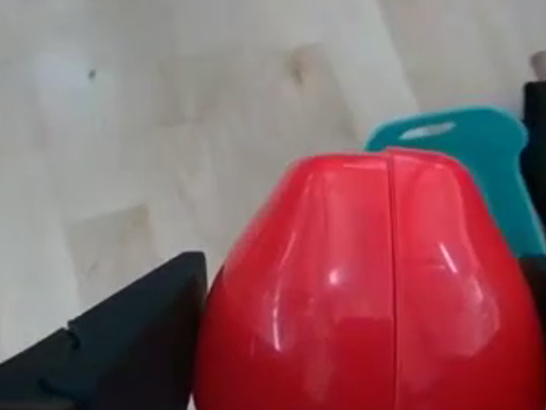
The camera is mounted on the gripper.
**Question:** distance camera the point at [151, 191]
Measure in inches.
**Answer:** 14.2 inches

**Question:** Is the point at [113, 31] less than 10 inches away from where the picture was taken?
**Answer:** no

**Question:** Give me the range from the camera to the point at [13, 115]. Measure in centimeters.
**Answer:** 36.7 centimeters

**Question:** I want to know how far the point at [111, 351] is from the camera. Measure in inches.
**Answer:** 2.8 inches

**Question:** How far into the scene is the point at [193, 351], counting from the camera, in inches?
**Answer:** 3.7 inches

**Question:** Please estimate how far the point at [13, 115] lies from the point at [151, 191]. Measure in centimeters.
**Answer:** 9.7 centimeters

